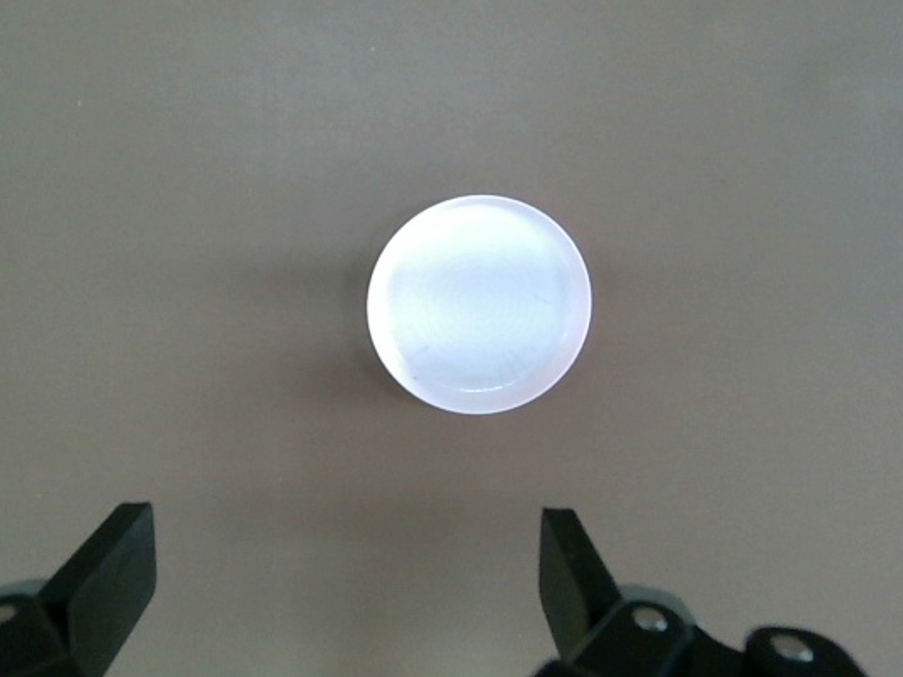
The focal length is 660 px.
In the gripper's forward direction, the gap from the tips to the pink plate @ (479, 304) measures 39.7 cm.
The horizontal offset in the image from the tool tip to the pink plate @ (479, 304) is 8.5 cm right.
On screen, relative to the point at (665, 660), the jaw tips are higher.
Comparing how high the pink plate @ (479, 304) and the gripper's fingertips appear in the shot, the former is higher.
